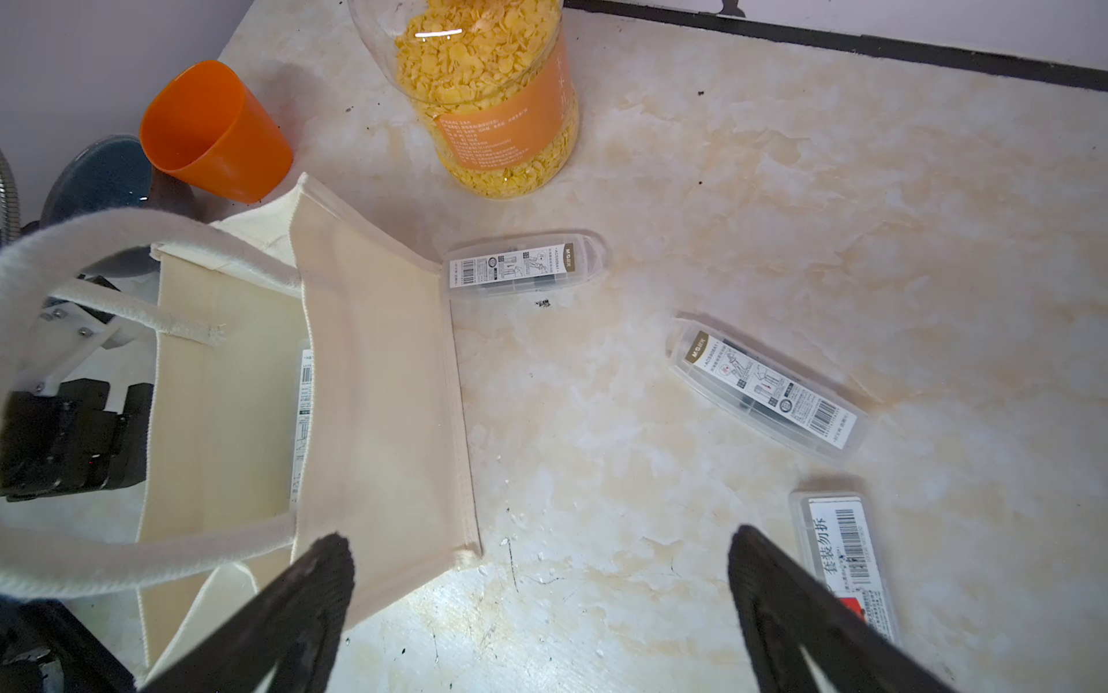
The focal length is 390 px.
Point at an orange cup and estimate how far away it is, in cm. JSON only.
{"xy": [209, 97], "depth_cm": 41.2}
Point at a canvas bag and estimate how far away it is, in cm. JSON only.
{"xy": [298, 270], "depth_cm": 21.3}
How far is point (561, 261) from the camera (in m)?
0.331
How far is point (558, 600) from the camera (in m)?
0.286
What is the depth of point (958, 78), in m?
0.323
